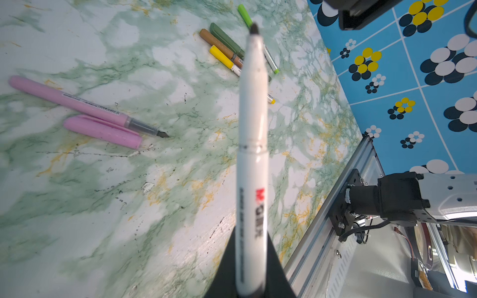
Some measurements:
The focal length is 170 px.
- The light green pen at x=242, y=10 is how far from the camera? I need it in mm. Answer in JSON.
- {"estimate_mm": 326}
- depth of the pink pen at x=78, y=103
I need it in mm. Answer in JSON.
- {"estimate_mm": 151}
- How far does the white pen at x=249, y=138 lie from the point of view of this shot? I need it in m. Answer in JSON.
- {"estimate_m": 0.047}
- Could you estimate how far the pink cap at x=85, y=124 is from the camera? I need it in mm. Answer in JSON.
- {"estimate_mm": 150}
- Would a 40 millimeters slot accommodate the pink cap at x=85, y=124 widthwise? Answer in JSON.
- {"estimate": true}
